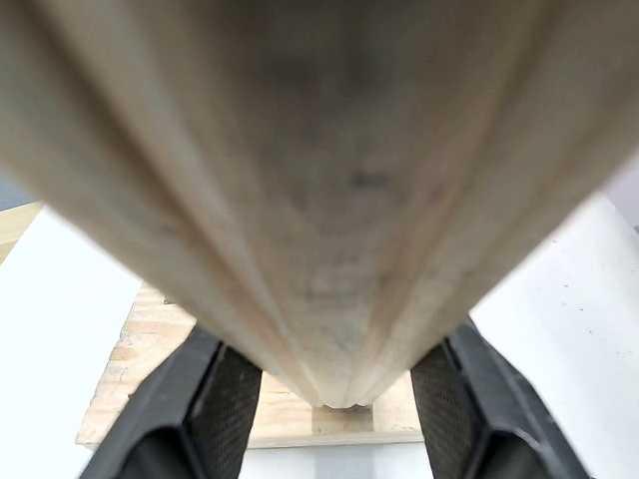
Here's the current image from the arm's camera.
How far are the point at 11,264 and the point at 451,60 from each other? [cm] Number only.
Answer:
54.5
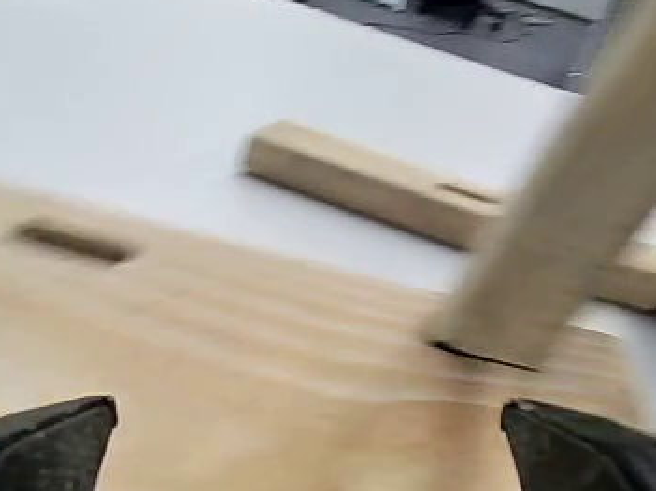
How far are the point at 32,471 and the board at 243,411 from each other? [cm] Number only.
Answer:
7.5
